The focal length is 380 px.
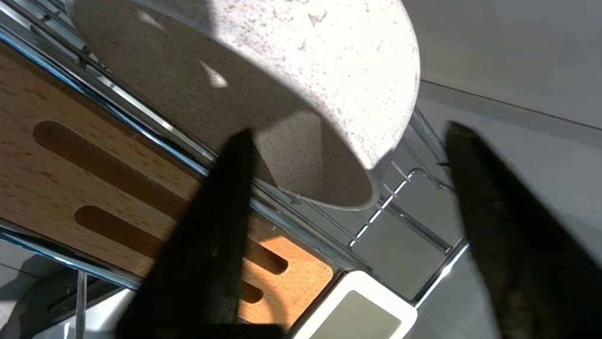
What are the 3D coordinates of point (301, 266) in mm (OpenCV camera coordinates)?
(0, 44, 173)

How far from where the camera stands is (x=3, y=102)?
0.109m

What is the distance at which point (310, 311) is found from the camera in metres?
0.185

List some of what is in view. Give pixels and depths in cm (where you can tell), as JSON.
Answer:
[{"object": "slotted wooden strip", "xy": [64, 177], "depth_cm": 12.4}, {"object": "rack", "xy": [411, 235]}, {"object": "cream speckled bowl", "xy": [299, 30]}]

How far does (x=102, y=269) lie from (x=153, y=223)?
0.083ft

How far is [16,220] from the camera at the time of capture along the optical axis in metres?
0.123

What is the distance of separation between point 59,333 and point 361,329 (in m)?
0.488

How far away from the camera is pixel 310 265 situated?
0.573 ft

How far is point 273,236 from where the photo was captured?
162 millimetres

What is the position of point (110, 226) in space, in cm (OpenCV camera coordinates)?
(-6.7, 2.0, 13.7)

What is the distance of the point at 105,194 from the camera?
5.18 inches

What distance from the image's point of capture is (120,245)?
0.462 ft

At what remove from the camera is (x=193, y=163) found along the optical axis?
0.458 feet

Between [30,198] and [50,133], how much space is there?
0.022 meters
